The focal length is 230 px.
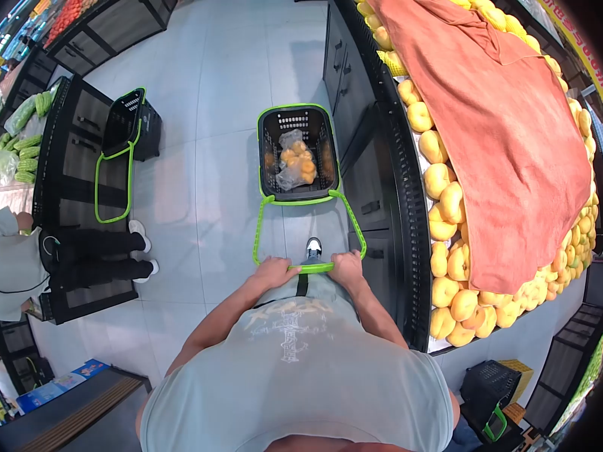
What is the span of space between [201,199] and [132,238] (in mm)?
679

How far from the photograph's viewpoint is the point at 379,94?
619 mm

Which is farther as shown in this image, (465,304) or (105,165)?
(105,165)

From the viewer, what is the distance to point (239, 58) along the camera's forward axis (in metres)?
1.477

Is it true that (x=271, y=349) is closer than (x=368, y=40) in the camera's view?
Yes

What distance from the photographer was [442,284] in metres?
0.491

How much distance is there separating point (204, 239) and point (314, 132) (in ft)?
3.225

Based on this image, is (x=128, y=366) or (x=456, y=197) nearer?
(x=456, y=197)

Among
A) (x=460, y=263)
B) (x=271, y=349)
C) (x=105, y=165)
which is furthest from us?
(x=105, y=165)

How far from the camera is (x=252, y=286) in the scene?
513 mm

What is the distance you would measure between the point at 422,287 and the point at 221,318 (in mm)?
510

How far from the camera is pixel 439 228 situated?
0.496 meters

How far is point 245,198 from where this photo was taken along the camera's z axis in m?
1.469

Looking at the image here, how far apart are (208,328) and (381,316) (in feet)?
1.250

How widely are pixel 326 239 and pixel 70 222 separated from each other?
1.571 m

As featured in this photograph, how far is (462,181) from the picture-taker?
438 mm

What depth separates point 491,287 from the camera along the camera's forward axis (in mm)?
409

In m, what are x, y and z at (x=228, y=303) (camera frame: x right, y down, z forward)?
(-0.158, 0.170, 0.465)

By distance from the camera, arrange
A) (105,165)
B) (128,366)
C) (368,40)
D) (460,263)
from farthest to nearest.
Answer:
(128,366) → (105,165) → (368,40) → (460,263)

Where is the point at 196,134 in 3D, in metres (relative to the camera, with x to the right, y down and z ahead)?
(-0.760, -0.674, 1.470)

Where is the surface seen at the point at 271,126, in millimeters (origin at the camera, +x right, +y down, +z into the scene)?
(-160, -550, 1187)

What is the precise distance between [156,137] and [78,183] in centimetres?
69.8

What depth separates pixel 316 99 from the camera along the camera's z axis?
1.444 m
